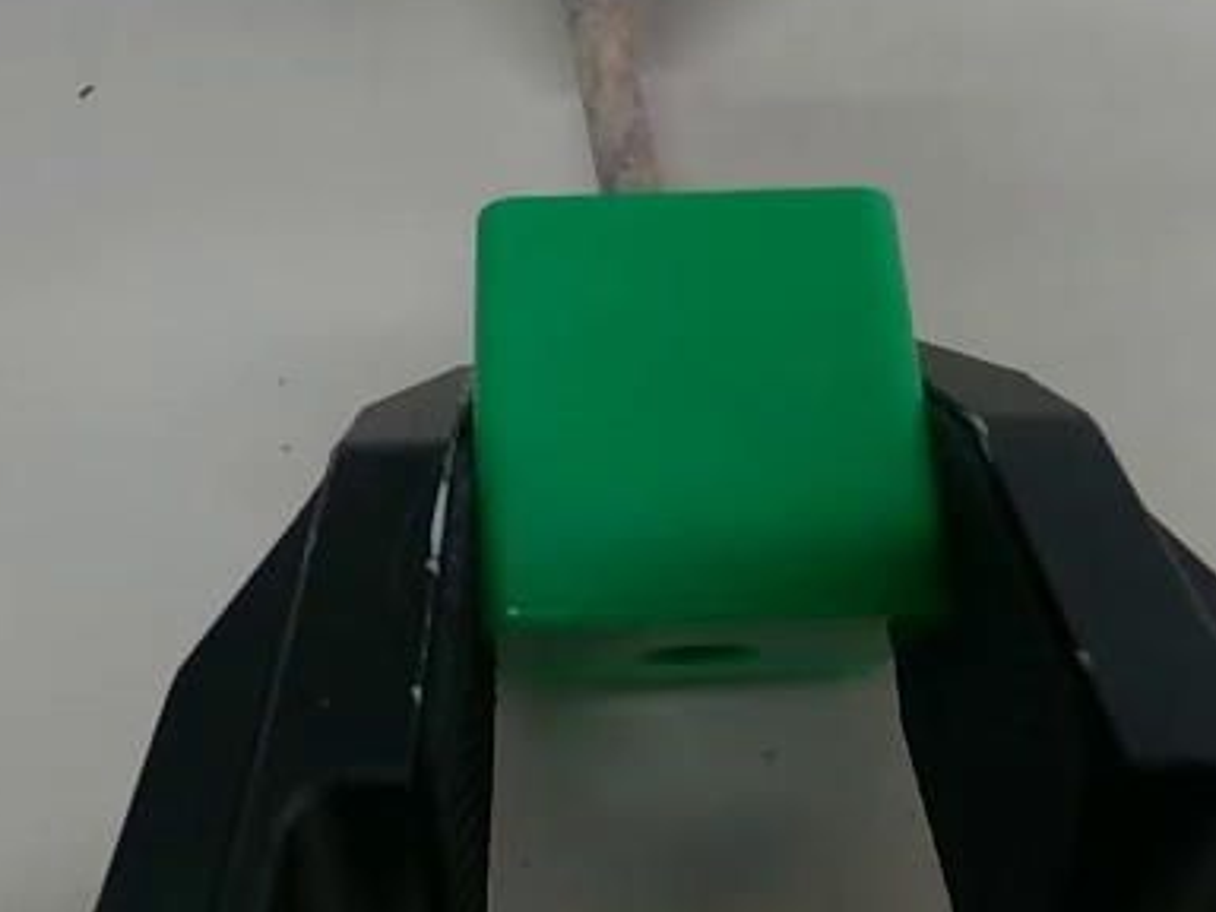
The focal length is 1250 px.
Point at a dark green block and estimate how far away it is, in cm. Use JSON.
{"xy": [704, 422], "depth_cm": 7.5}
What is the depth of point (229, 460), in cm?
10.4
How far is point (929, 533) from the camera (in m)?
0.07
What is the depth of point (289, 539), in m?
0.07
